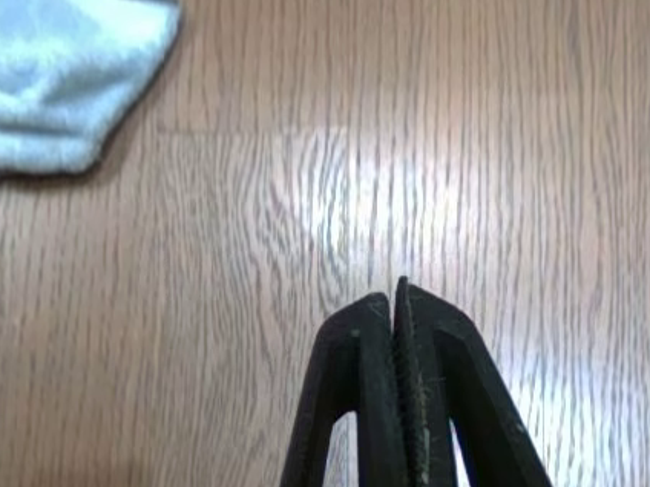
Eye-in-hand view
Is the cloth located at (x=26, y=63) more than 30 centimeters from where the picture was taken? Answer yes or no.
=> Yes
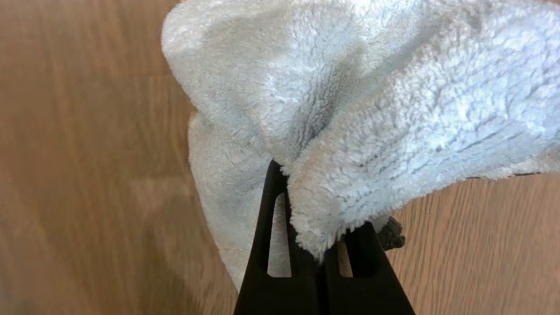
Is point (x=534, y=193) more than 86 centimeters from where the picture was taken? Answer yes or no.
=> No
